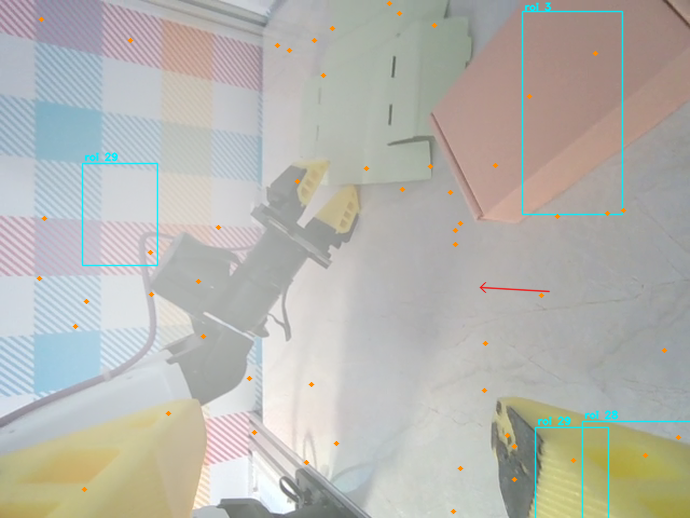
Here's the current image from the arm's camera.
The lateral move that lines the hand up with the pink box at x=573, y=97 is 13.1 cm to the right.
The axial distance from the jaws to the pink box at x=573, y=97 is 19.0 cm.
